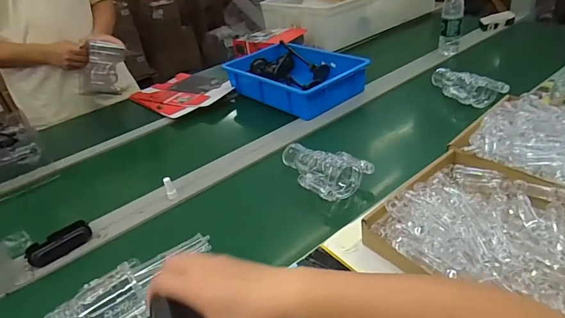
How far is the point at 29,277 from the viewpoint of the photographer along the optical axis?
2.118 feet

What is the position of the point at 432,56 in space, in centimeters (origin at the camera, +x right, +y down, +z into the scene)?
(53.9, -37.0, 131.0)

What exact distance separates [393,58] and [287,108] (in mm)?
940

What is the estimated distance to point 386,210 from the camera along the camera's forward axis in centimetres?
58.7

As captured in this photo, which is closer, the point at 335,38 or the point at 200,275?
the point at 200,275

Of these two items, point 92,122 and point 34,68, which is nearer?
point 34,68

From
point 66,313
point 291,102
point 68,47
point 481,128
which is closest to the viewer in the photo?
point 66,313

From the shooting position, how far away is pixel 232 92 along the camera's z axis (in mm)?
1252

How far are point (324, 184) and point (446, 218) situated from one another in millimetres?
234

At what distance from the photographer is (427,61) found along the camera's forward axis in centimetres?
131.1

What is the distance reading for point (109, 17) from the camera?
1.30 meters

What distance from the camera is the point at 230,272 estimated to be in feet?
1.12

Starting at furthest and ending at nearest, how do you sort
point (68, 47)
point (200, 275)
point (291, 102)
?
point (68, 47), point (291, 102), point (200, 275)

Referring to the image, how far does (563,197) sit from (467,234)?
0.20 m

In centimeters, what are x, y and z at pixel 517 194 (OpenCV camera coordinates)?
(39.0, 5.9, 60.3)

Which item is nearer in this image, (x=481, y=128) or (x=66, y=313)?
(x=66, y=313)

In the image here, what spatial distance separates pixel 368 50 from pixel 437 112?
69.4 centimetres

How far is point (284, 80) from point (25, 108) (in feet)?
2.88

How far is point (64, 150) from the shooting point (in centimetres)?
129.6

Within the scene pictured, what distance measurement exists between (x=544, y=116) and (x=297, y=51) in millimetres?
778

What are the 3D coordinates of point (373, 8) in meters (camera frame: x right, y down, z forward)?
(0.367, -0.611, 1.472)

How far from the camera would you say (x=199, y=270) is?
0.34 meters

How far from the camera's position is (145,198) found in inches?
30.36
